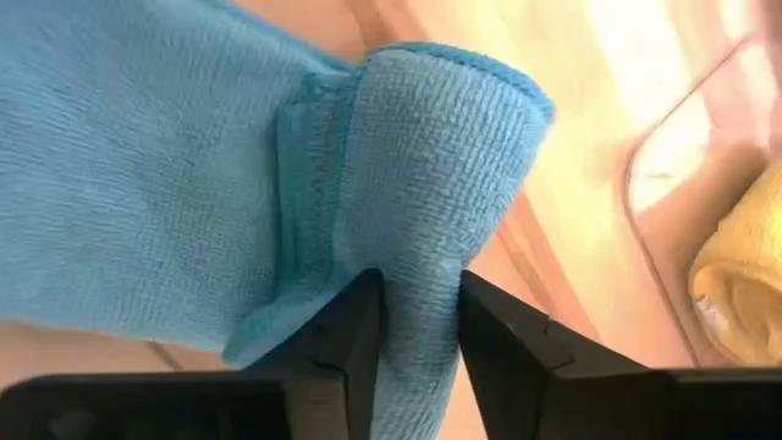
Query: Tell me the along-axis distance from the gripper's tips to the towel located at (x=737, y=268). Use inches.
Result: 3.0in from the fingertips.
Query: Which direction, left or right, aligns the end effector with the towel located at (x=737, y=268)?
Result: Going by the photo, right.
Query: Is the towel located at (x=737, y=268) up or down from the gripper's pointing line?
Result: For pointing at the towel located at (x=737, y=268), the required vertical shift in the gripper's frame is down.
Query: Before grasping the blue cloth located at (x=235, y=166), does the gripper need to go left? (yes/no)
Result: Yes
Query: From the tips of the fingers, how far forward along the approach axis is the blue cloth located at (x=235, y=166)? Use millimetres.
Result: Close to 21mm.
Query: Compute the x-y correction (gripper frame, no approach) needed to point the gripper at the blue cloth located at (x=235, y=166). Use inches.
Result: It's 2.2in left and 1.1in up in the gripper's frame.
